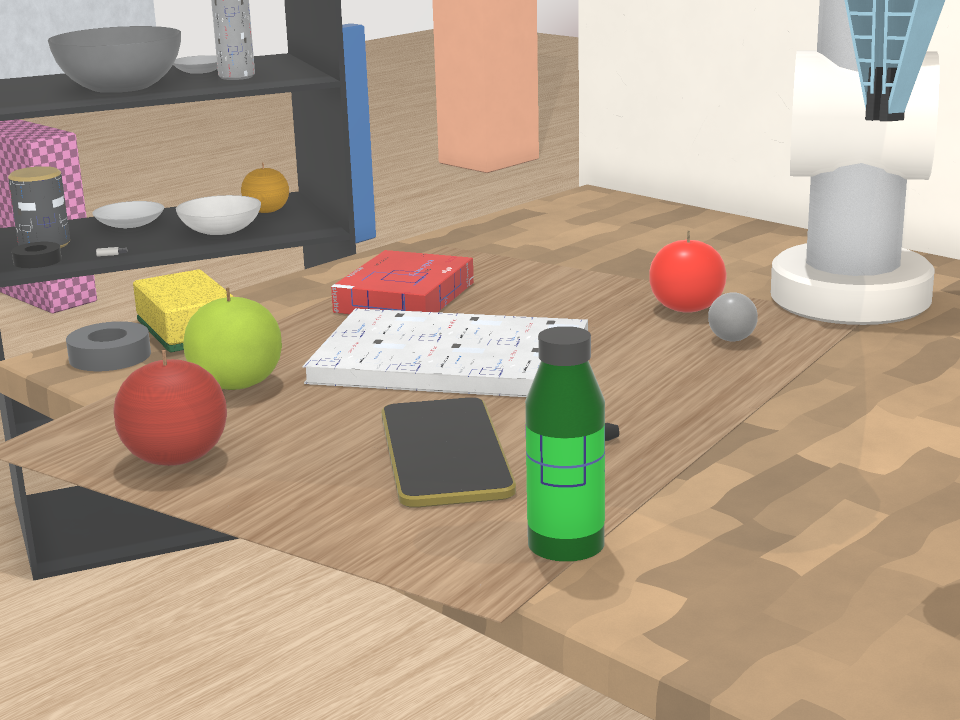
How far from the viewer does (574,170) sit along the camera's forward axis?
14.357ft

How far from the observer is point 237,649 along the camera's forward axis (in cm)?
195.0

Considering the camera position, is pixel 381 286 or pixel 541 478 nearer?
pixel 541 478

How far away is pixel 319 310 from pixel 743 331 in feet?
1.229

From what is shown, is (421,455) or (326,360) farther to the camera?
(326,360)

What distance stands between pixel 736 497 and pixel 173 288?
54.9cm

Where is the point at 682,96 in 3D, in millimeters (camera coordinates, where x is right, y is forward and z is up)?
(216, 1556, 281)

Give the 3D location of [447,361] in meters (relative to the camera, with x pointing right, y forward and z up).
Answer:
(-0.025, 1.126, -0.001)

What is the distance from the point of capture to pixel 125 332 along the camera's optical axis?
120.4 cm

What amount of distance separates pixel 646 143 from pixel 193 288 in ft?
1.937

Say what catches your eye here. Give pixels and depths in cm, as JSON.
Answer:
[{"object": "box", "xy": [403, 283], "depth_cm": 127.6}]

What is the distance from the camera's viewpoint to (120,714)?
1817mm

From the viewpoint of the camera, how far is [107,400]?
3.642 feet

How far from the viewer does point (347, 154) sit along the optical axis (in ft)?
6.911

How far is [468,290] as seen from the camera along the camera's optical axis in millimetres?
1333

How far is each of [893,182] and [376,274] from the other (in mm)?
451

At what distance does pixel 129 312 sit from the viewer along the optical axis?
10.705 ft

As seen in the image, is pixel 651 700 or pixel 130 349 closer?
pixel 651 700
